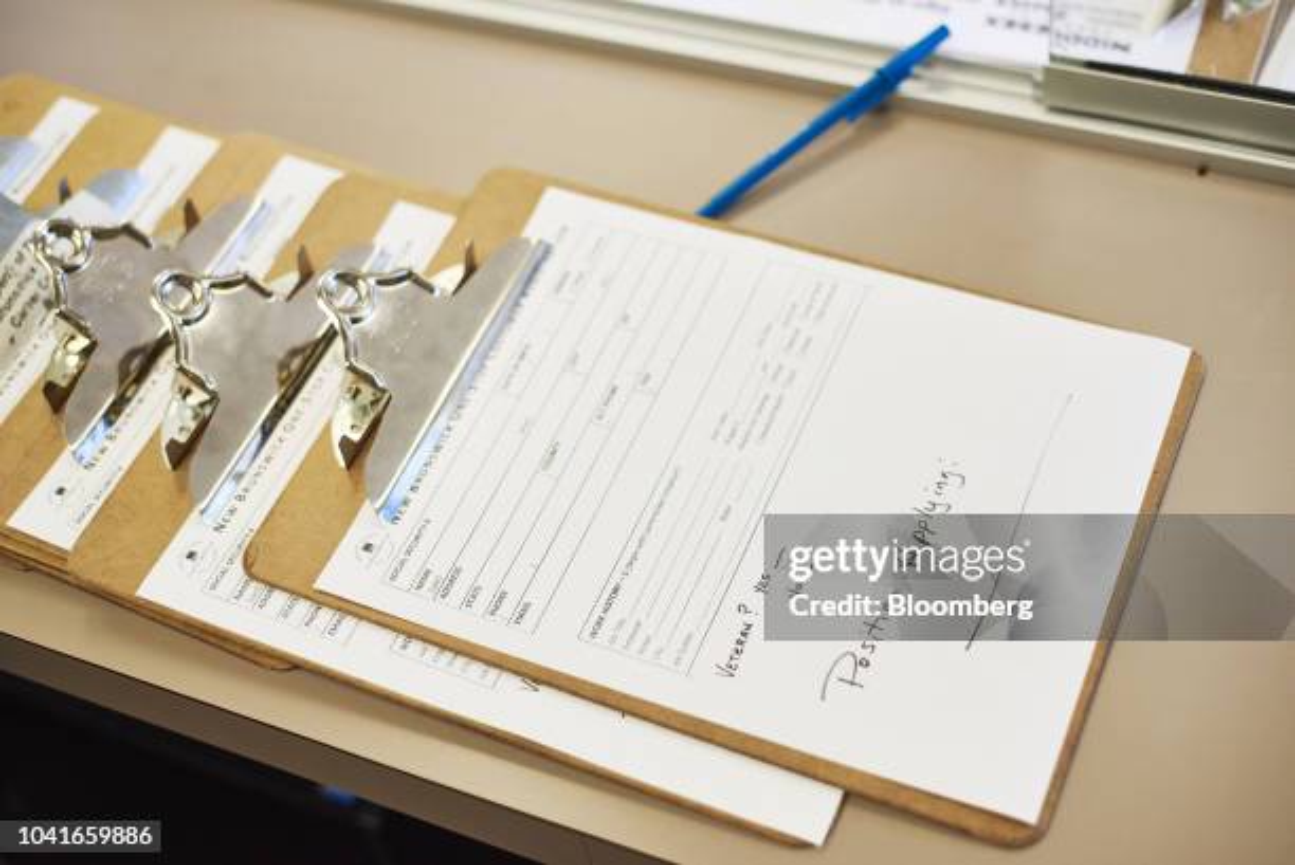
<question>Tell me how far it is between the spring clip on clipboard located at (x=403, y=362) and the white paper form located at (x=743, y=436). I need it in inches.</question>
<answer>6 in</answer>
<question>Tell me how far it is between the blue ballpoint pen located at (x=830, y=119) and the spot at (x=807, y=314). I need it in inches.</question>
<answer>4 in</answer>
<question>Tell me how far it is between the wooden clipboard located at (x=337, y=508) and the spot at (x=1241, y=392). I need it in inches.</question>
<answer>14 in</answer>
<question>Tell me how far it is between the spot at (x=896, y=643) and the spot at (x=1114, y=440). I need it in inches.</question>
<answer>5 in</answer>
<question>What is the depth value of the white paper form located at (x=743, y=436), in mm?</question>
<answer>801 mm</answer>
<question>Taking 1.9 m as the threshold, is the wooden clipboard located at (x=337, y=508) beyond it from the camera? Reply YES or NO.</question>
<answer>NO</answer>
